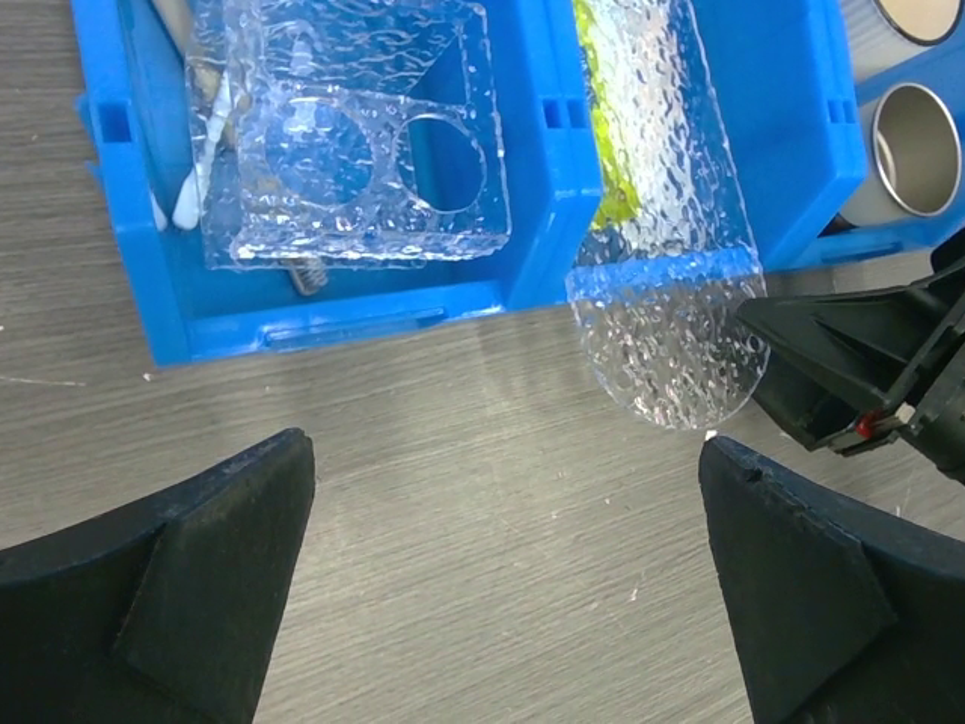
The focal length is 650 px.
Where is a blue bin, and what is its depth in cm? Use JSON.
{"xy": [242, 320], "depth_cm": 24.5}
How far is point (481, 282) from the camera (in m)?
0.286
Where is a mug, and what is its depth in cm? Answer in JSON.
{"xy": [908, 189], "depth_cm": 39.2}
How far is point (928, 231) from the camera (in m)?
0.410
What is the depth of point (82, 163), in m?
0.271
